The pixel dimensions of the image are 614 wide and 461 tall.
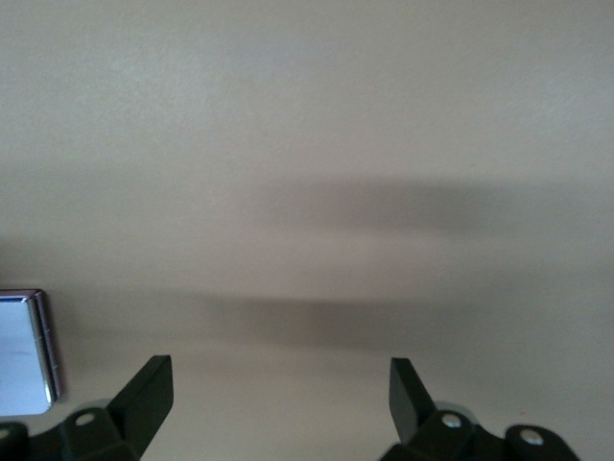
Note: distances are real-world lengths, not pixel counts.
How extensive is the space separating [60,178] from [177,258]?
0.289 feet

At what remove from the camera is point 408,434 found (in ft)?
0.390

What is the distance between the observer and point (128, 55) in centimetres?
21.4

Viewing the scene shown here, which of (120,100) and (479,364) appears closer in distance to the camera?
(120,100)

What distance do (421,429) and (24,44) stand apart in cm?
28.0

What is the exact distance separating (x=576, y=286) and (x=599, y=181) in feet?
0.219

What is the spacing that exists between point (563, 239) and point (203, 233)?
0.226m

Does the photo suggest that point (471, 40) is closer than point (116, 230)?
Yes

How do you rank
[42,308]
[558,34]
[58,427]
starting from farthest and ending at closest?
[42,308] > [558,34] > [58,427]

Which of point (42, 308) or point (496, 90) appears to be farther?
point (42, 308)

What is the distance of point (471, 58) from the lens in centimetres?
20.9

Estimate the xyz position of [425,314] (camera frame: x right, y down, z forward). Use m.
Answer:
(0.076, 0.054, 0.244)

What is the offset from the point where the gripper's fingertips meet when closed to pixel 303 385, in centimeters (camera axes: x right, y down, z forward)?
(0.7, 4.7, 9.5)

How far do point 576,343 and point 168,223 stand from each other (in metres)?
0.279

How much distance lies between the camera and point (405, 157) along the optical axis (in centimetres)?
22.2

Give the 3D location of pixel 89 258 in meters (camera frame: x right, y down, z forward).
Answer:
(-0.145, 0.018, 0.243)

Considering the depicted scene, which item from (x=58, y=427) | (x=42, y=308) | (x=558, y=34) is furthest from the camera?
(x=42, y=308)

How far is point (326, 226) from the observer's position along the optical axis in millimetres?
233

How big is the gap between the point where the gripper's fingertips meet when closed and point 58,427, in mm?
85

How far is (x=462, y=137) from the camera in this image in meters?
0.219

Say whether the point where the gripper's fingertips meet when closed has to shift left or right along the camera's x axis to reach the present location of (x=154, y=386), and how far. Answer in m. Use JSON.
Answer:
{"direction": "left", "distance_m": 0.045}

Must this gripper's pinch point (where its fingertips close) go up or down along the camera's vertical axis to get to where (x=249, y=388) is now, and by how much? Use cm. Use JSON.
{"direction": "down", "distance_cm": 5.0}

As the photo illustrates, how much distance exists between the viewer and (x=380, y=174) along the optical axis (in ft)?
0.737

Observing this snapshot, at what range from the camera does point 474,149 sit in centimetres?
22.0

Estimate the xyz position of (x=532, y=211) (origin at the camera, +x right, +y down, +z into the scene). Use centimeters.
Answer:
(13.7, -1.2, 22.6)

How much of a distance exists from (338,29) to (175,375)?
24.7 cm

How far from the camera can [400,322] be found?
0.245 meters
